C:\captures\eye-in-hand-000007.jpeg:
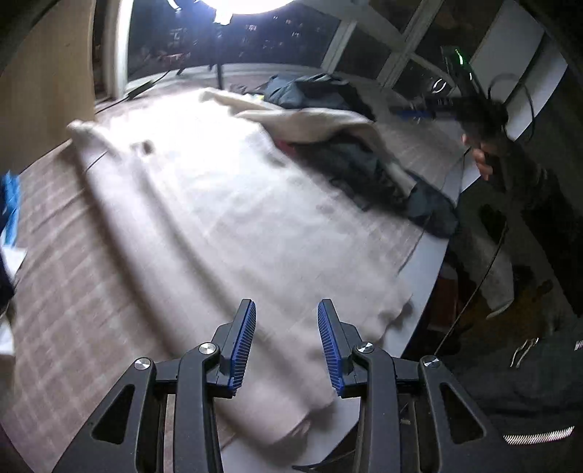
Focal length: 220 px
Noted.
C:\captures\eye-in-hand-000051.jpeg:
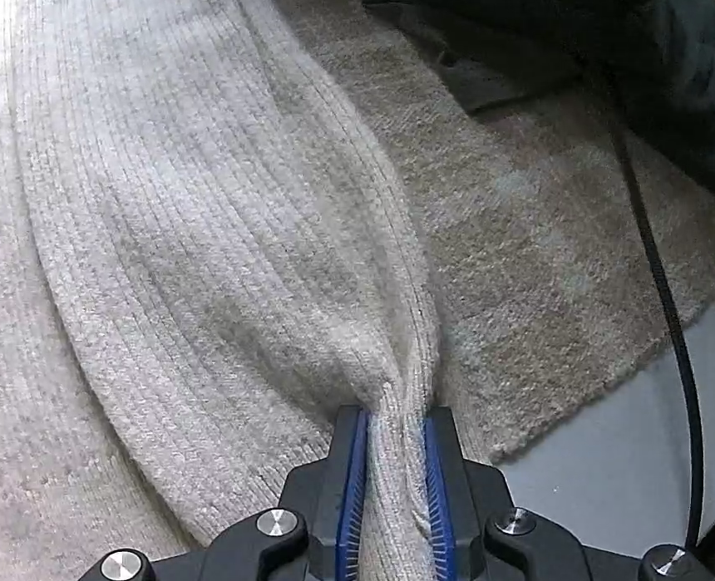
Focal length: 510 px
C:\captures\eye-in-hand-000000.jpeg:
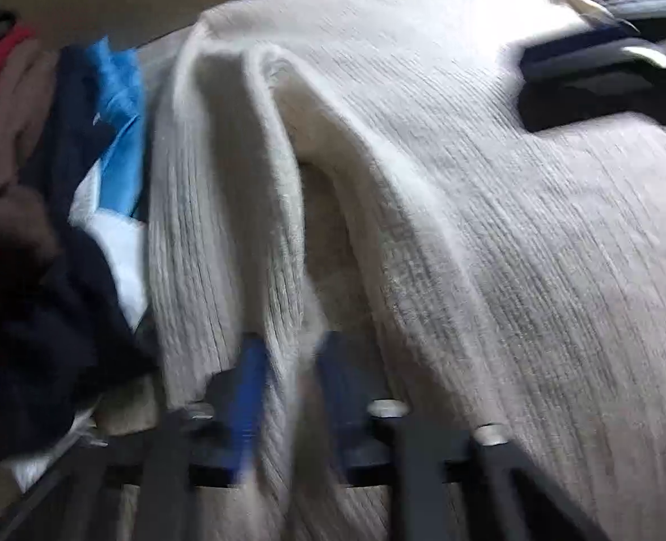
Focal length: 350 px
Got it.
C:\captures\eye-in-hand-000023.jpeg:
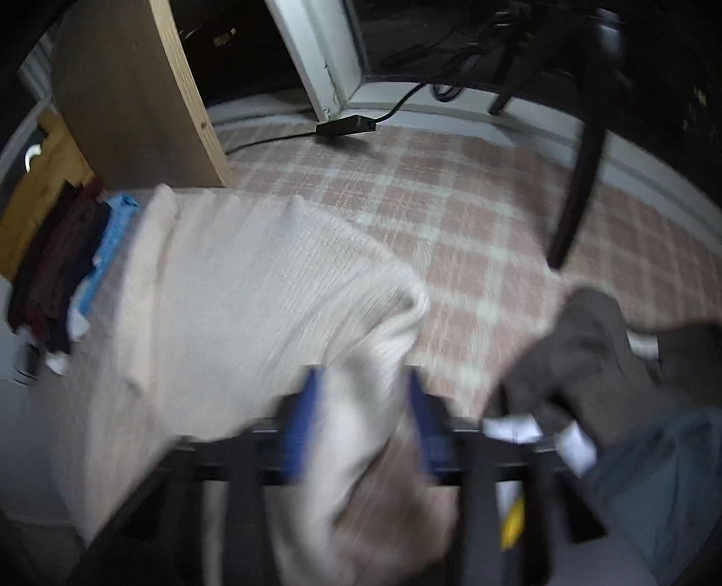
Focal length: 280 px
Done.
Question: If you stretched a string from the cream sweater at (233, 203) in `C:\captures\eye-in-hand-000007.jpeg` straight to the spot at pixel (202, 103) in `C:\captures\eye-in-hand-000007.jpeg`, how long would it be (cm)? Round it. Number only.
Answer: 29

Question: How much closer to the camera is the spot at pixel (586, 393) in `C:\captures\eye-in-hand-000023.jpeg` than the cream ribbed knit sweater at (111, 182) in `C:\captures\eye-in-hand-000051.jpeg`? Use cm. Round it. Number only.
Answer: 5

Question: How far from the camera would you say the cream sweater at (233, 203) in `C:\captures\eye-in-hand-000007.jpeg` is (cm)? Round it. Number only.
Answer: 26

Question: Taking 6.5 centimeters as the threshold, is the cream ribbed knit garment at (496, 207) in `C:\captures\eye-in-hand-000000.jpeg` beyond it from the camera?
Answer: yep

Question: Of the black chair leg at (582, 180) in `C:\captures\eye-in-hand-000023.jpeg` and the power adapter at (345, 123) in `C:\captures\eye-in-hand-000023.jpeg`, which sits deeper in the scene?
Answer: power adapter

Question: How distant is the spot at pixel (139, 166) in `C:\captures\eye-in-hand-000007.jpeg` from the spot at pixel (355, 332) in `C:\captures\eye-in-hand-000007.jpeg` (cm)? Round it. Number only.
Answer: 32

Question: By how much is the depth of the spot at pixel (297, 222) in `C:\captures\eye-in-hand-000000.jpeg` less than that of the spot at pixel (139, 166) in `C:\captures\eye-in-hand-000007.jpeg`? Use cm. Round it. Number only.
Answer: 12

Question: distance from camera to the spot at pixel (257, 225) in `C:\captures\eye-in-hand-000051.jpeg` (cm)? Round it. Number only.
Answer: 14

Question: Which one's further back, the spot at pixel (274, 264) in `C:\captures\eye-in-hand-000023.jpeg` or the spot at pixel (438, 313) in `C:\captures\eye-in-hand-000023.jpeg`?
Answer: spot at pixel (274, 264) in `C:\captures\eye-in-hand-000023.jpeg`

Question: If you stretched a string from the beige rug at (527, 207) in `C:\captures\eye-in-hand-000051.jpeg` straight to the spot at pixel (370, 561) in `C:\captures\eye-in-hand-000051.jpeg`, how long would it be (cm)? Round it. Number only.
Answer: 13

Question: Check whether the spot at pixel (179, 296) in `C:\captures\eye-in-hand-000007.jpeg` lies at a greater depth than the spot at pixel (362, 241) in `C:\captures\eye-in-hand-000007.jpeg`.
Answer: nope

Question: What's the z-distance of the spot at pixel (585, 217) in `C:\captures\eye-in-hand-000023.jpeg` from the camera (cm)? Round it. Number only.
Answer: 14

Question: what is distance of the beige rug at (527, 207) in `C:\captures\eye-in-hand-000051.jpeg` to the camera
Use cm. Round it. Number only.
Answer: 17

